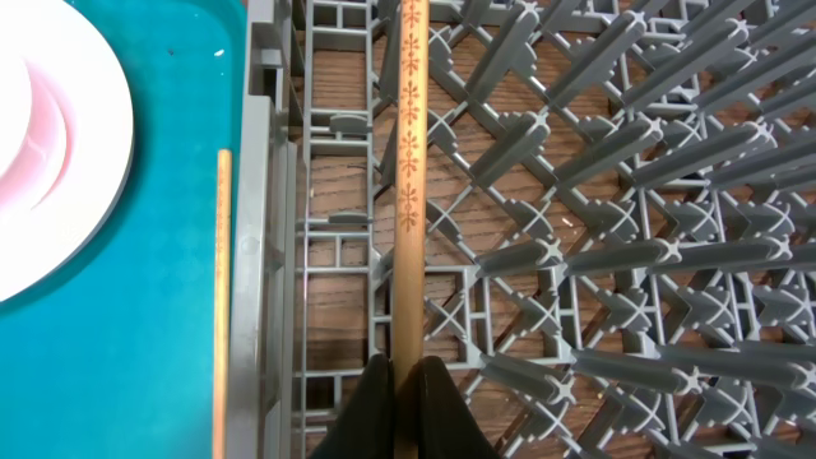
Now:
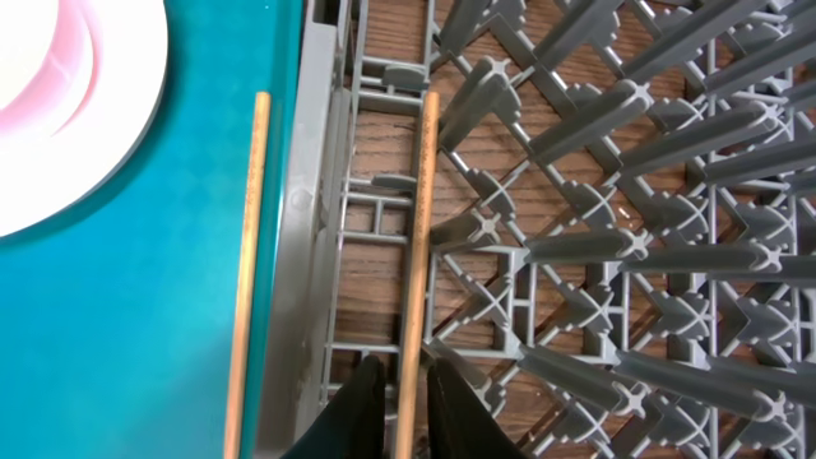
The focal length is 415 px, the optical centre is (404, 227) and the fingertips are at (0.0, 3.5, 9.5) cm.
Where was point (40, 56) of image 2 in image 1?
[19, 141]
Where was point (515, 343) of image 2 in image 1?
[476, 353]
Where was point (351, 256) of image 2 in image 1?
[318, 290]
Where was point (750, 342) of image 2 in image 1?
[692, 327]
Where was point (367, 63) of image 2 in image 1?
[315, 114]
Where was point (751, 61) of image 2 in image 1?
[656, 76]
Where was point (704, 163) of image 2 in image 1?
[631, 170]
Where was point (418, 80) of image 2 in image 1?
[362, 125]
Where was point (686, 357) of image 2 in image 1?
[638, 349]
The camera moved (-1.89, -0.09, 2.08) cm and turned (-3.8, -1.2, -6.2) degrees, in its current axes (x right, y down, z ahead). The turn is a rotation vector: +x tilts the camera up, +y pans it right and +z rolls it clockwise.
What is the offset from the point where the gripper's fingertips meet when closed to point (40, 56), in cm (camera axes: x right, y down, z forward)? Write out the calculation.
Match in image 1: (19, 141)
Lens distortion: small
Without the rotation = (19, 141) rotated by (3.8, 1.2, 6.2) degrees = (41, 73)
Shift in y = 73 − 56 = 17 px
Pixels from centre = 73 − 227 = -154 px
Depth = (focal length × move down − pixels from centre × move ahead) ÷ shift = (415 × (-0.09) − (-154) × 2.08) ÷ 17 = (-37.35 − (-320.32)) ÷ 17 = 282.97 ÷ 17 = 16.6 cm
Right of the camera ≈ -14.8 cm
Down from the camera ≈ -6.9 cm
Offset = (right, down, depth) − fingertips = (-14.8, -6.9, 16.6) − (0.0, 3.5, 9.5) = (-14.8, -10.4, 7.1) cm
Would the fingertips close on that exact spot? no
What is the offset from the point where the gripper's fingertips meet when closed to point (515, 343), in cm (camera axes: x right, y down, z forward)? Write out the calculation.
Match in image 1: (476, 353)
Lens distortion: small
Without the rotation = (476, 353) rotated by (3.8, 1.2, 6.2) degrees = (471, 331)
Shift in x = 471 − 515 = -44 px
Pixels from centre = 471 − 404 = 67 px
Depth = (focal length × move right − pixels from centre × move ahead) ÷ shift = (415 × (-1.89) − 67 × 2.08) ÷ (-44) = (-784.35 − 139.36) ÷ (-44) = -923.71 ÷ (-44) = 21.0 cm
Right of the camera = (x − centre x) × depth ÷ focal length = (515 − 404) × 21.0 ÷ 415 = 5.6 cm
Down from the camera = (y − centre y) × depth ÷ focal length = (343 − 227) × 21.0 ÷ 415 = 5.9 cm
Offset = (right, down, depth) − fingertips = (5.6, 5.9, 21.0) − (0.0, 3.5, 9.5) = (5.6, 2.4, 11.5) cm
Would the fingertips close on that exact spot? no
